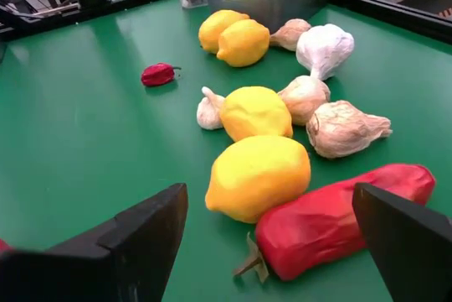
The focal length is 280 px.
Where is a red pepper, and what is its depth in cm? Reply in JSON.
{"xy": [341, 219], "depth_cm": 15.0}
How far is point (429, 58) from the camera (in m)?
0.314
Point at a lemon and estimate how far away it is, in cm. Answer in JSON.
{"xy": [257, 177], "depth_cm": 16.1}
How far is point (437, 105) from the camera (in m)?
0.254
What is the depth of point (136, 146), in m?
0.263
